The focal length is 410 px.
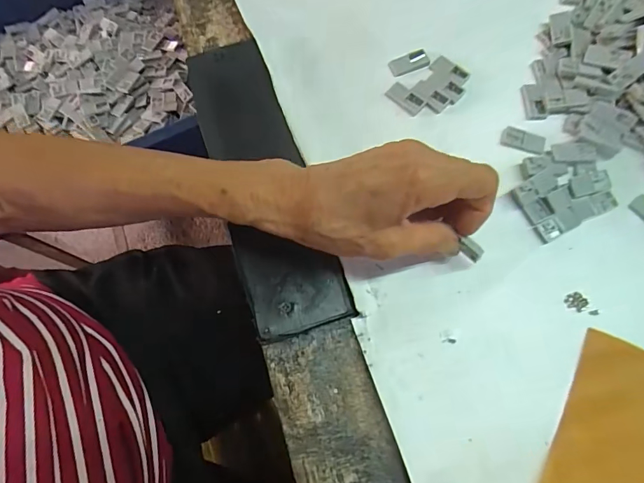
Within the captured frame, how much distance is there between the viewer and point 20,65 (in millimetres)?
498

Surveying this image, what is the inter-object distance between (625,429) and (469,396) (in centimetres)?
8.5

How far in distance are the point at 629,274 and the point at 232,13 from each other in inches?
13.37

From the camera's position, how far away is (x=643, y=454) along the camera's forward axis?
0.722 ft

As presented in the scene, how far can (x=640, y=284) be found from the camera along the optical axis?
0.824ft

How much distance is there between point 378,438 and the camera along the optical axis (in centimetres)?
23.2

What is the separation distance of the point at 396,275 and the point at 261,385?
152mm

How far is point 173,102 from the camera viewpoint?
47.7cm

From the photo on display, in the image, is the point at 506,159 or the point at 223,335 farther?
the point at 223,335

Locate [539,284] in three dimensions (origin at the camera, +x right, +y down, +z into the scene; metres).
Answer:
(0.134, 0.026, 0.254)

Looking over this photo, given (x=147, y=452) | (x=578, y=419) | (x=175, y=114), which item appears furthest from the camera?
(x=175, y=114)

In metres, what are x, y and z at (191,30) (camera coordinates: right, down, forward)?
(-0.105, -0.169, 0.331)

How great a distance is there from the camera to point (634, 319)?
0.245 metres

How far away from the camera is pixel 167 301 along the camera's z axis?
0.321 m

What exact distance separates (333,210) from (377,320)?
0.084 meters

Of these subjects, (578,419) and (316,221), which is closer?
(316,221)

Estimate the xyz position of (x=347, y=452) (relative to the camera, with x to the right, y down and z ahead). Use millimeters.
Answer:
(14, 118, 231)

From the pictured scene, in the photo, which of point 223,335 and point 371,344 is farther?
point 223,335

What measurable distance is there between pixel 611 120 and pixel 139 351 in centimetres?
37.7

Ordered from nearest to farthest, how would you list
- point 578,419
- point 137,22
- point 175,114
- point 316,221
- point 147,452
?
point 316,221 < point 578,419 < point 147,452 < point 175,114 < point 137,22

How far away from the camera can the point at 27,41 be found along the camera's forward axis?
530 mm

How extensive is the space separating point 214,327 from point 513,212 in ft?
0.756

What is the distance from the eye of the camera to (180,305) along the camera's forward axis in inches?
12.57
